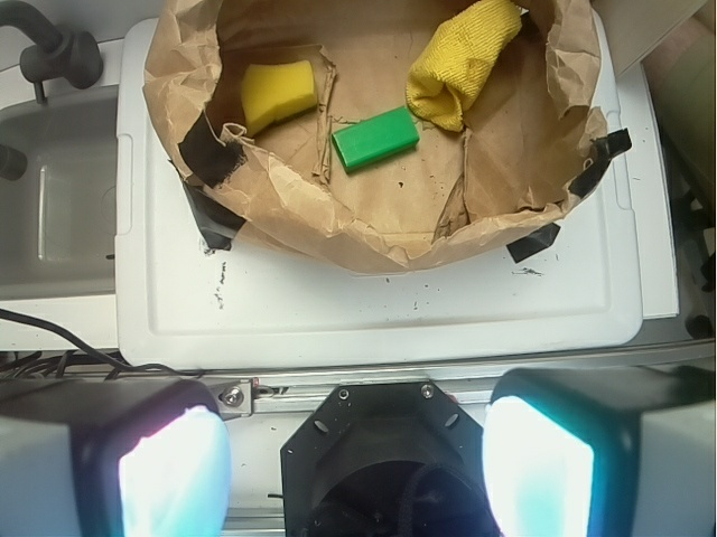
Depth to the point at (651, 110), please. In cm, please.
Approximately 28.6 cm.

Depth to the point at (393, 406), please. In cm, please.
Approximately 25.6 cm.

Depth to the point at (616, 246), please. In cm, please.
Approximately 27.7 cm.

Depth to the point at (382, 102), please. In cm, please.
Approximately 28.8 cm.

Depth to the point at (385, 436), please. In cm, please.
Approximately 21.8 cm.

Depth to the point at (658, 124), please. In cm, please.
Approximately 28.7 cm.

